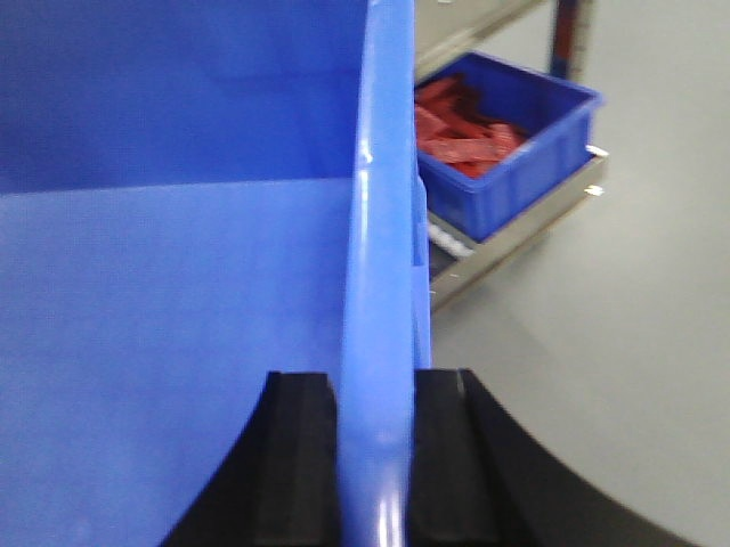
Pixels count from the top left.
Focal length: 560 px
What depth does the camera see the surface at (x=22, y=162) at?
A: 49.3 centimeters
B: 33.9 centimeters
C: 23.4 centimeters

B

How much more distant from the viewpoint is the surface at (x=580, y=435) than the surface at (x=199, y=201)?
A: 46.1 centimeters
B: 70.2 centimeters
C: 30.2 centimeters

B

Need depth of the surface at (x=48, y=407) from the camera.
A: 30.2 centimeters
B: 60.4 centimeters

A

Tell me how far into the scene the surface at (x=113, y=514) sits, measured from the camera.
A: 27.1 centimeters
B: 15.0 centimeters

A

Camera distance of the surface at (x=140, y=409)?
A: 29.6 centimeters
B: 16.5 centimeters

A

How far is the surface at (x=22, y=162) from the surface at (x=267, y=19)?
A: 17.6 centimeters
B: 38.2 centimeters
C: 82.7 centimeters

A

